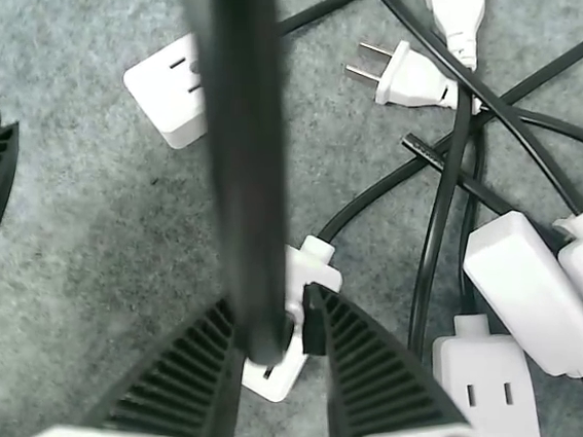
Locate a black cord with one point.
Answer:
(241, 157)

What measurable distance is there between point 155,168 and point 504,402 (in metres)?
0.154

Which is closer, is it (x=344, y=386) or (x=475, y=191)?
(x=344, y=386)

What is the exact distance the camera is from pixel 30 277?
0.627 ft

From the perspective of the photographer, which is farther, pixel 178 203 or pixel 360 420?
pixel 178 203

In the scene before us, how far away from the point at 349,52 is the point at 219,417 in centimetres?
15.1

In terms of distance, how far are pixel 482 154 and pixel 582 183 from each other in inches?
1.55

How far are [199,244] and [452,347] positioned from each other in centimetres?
10.1

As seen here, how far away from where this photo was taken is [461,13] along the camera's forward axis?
0.565 ft

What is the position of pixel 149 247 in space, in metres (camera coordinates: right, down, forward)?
(-0.056, 0.011, 0.187)

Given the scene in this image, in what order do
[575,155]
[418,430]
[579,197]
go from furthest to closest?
[575,155]
[579,197]
[418,430]

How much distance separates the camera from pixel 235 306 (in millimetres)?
107

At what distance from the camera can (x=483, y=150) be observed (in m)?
0.174

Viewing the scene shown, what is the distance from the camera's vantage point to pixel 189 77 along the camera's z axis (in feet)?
0.562

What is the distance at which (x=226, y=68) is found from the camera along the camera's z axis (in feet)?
0.240

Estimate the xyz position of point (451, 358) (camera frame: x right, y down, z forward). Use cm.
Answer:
(5.4, 4.7, 15.2)

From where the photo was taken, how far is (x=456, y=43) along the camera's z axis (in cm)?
17.2

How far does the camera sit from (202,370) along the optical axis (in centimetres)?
9.3
